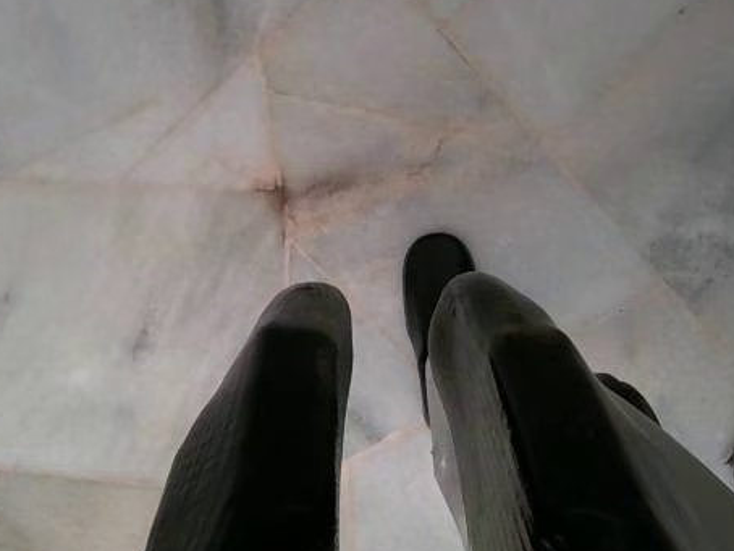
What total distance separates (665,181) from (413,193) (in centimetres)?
23.5

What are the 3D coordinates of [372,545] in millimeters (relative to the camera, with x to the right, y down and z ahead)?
(5, 281, 693)

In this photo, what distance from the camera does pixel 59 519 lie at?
29.11 inches

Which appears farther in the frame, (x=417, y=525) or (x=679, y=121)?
(x=417, y=525)

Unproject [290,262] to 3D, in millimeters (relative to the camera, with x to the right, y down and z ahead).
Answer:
(-78, -13, 668)

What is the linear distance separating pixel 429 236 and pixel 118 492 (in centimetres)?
44.2

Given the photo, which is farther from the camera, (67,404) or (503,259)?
(67,404)

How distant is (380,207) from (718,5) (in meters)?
0.36

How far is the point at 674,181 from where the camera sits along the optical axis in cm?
62.2

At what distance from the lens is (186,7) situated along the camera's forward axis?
2.138 ft

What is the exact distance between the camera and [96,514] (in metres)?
0.73

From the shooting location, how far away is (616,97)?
61.8 centimetres

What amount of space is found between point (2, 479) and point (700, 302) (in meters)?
0.77

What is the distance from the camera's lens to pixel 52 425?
2.376ft

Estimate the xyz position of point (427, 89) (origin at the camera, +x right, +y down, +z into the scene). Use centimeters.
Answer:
(5.8, -17.8, 63.4)

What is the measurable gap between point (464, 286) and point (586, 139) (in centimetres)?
56.6

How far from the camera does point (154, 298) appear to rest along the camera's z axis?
27.20 inches

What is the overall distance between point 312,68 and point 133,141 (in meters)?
0.20

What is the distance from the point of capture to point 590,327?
2.114ft

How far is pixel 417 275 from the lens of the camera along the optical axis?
62.4 centimetres

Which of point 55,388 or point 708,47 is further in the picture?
point 55,388
